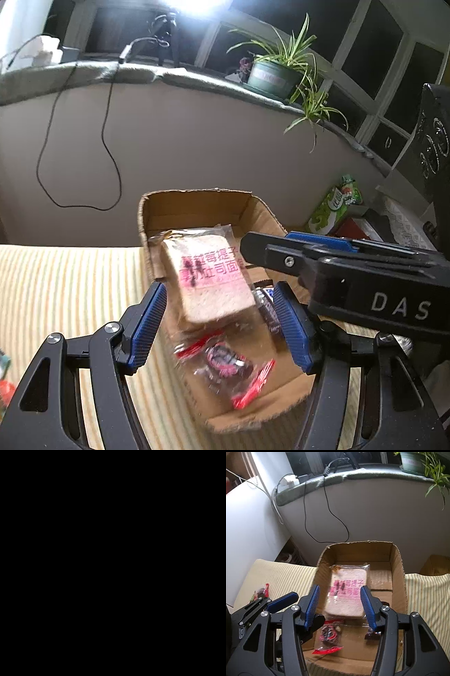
How far is the dark chocolate bar located at (371, 633) from where the picture was taken?
Approx. 6 inches.

how much deeper in the frame is pixel (429, 571) than pixel (398, 603)
Approx. 13 inches.

The dark chocolate bar located at (371, 633) and the open cardboard box located at (398, 571): distance?
Approx. 5 inches.

